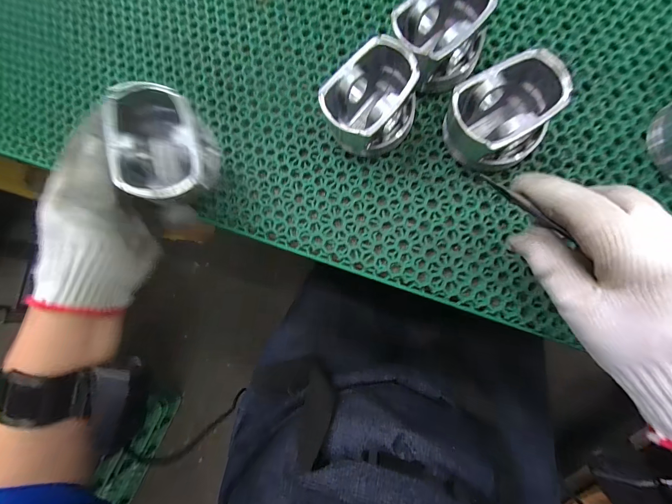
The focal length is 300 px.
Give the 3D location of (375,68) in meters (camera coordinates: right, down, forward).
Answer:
(0.033, -0.152, 0.252)

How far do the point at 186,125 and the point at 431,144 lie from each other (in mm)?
199

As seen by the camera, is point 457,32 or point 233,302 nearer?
point 457,32

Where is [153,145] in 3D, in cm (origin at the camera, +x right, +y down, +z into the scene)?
(-14.6, -8.5, 24.3)

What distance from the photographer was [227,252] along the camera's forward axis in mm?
1013

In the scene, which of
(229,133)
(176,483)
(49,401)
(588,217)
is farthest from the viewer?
(176,483)

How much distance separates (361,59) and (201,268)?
2.949 ft

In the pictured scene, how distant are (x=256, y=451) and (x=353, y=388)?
0.136m

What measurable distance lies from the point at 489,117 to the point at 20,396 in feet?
1.329

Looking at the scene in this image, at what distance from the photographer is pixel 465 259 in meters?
0.252

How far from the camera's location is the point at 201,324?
0.979m

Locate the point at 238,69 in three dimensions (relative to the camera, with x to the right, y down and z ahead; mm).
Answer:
(-96, -180, 301)

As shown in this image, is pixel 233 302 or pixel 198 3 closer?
pixel 198 3

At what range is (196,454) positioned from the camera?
95.0cm

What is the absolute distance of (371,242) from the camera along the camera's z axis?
0.865 ft

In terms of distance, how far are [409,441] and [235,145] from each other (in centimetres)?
32.7

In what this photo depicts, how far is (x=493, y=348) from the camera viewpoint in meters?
0.395

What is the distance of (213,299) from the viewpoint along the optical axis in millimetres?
1001

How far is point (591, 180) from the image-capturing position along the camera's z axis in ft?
0.815

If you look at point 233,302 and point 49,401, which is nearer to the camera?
point 49,401

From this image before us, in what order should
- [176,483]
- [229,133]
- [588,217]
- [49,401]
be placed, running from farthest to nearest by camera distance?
[176,483] > [229,133] > [49,401] > [588,217]

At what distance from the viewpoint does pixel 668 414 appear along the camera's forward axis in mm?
153

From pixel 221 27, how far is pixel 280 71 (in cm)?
8.2
